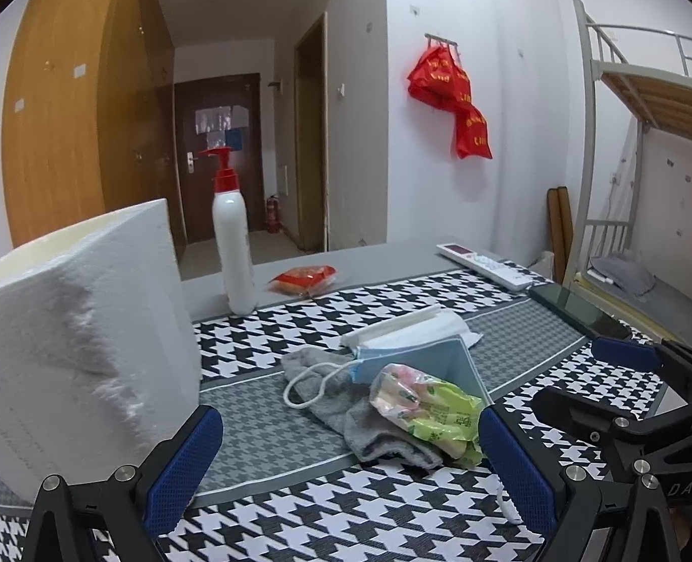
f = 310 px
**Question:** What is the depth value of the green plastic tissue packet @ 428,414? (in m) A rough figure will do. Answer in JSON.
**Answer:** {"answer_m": 0.2}

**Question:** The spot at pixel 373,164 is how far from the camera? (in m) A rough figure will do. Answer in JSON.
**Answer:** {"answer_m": 1.5}

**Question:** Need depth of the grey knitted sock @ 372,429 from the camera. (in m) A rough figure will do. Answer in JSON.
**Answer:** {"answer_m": 0.2}

